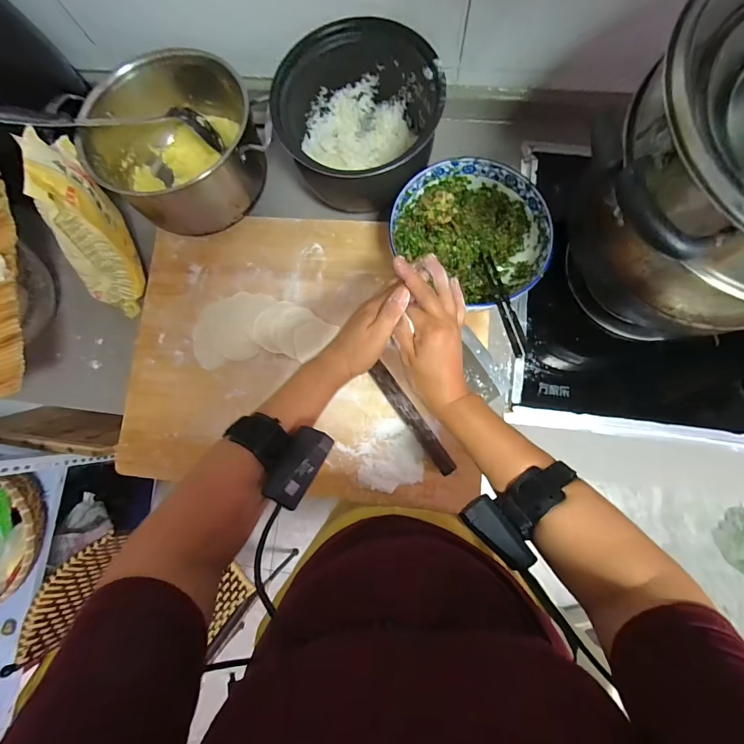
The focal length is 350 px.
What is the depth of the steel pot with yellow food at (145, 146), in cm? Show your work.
Edges: (74, 144), (265, 144)
Actual size ≈ 29.9 cm
Apparent size = 265 - 74 = 191 px
Depth = focal length · actual size / apparent size = 350 · 29.9 / 191 = 54.8 cm
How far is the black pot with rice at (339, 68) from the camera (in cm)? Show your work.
Edges: (358, 17), (358, 213)
Actual size ≈ 29.8 cm
Apparent size = 213 - 17 = 196 px
Depth = focal length · actual size / apparent size = 350 · 29.8 / 196 = 53.2 cm
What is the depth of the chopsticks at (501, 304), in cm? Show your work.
Edges: (485, 252), (524, 357)
Actual size ≈ 15.2 cm
Apparent size = √((524 - 485)² + (357 - 252)²) = 112 px
Depth = focal length · actual size / apparent size = 350 · 15.2 / 112 = 47.5 cm
